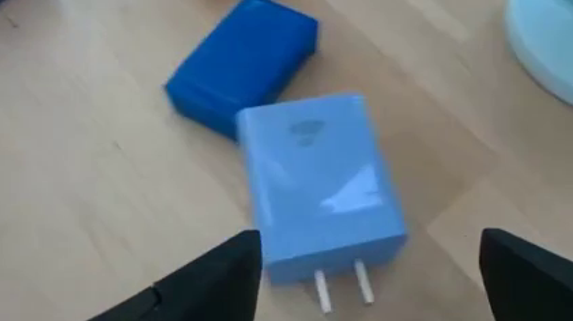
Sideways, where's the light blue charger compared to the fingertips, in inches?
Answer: left 0.7 inches
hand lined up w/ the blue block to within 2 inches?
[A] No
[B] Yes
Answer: A
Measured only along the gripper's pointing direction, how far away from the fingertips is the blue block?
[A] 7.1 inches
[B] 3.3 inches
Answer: B
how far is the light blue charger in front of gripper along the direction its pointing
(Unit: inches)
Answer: 1.2 inches
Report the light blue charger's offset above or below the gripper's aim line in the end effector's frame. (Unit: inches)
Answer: up 0.1 inches
